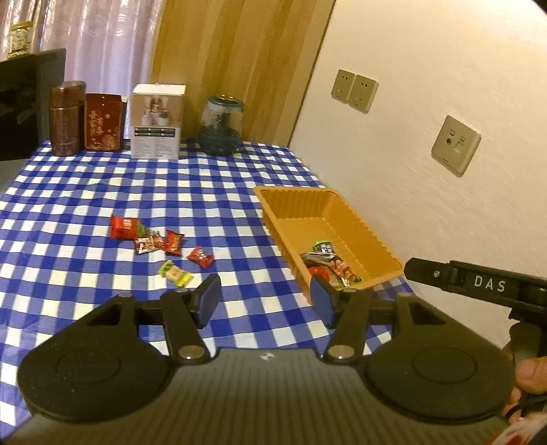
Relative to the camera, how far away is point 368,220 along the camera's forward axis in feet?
1.94

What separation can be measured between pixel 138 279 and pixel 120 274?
0.104 ft

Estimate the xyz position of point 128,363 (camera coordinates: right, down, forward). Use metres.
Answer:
(-0.035, 0.037, 0.050)

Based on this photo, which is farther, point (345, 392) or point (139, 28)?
point (139, 28)

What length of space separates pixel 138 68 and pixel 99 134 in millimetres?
961

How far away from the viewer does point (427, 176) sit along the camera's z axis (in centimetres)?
43.4

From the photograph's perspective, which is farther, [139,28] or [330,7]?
[139,28]

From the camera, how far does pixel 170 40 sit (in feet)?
1.82

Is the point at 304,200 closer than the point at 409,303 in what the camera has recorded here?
No

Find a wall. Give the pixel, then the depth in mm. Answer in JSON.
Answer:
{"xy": [427, 137], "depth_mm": 424}

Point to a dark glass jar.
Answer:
(221, 125)

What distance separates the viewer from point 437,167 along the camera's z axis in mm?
411

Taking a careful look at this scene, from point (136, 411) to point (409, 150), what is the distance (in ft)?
1.90

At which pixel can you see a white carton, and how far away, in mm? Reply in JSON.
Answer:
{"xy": [157, 122], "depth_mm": 573}

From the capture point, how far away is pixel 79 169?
50.3cm

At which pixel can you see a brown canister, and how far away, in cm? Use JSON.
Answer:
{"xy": [67, 118], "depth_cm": 48.1}

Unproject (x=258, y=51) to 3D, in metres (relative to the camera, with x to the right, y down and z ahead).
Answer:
(-0.022, -0.504, 0.668)

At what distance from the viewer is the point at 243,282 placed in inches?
15.37

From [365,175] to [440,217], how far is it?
23.1cm

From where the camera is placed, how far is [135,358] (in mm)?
52

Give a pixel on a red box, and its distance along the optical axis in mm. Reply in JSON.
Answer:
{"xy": [103, 123], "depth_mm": 547}

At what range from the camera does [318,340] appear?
33.3cm

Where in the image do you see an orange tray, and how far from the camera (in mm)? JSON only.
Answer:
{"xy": [383, 255], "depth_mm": 451}
